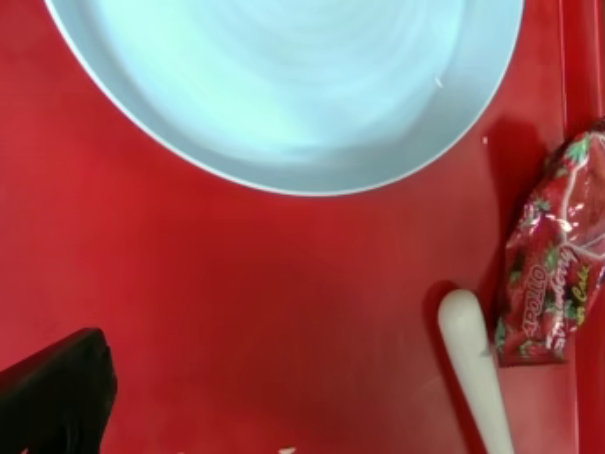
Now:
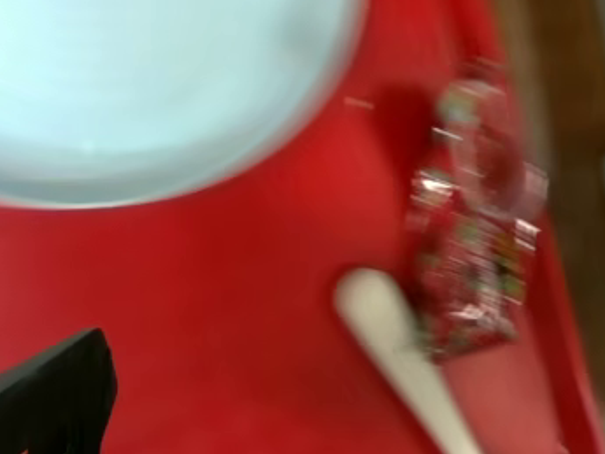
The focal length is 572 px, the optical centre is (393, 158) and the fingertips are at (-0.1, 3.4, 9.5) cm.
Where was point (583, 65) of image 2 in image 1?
out of view
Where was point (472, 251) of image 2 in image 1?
[551, 276]
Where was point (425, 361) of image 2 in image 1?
[493, 370]
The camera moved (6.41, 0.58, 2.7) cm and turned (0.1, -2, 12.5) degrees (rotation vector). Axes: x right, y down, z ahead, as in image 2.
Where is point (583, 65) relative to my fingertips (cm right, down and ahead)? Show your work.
Same point in image 1: out of view, so can't triangulate
Estimated depth ≈ 30.4 cm
Right of the camera = (x - centre x) · depth / focal length = (583 - 393) · 30.4 / 572 = 10.1 cm
Down from the camera = (y - centre y) · depth / focal length = (65 - 158) · 30.4 / 572 = -4.9 cm
Offset = (right, down, depth) - fingertips = (10.1, -4.9, 30.4) - (-0.1, 3.4, 9.5) = (10.2, -8.3, 20.9) cm
Between the fingers? no
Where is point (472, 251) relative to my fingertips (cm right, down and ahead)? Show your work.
Same point in image 1: (551, 276)
Lens distortion: small
With the camera's turn undone = (551, 276) rotated by (-0.1, 2, -12.5) degrees = (595, 239)
Parallax in x = 595 - 472 = 123 px
Pixels from centre = 595 - 393 = 202 px
Depth = (focal length · move right - pixels from centre · move ahead) / parallax = (572 · 6.41 - 202 · 2.7) / 123 = (3666.52 - 545.4) / 123 = 3121.12 / 123 = 25.4 cm
Right of the camera = (x - centre x) · depth / focal length = (472 - 393) · 25.4 / 572 = 3.5 cm
Down from the camera = (y - centre y) · depth / focal length = (251 - 158) · 25.4 / 572 = 4.1 cm
Offset = (right, down, depth) - fingertips = (3.5, 4.1, 25.4) - (-0.1, 3.4, 9.5) = (3.6, 0.7, 15.9) cm
Between the fingers? no
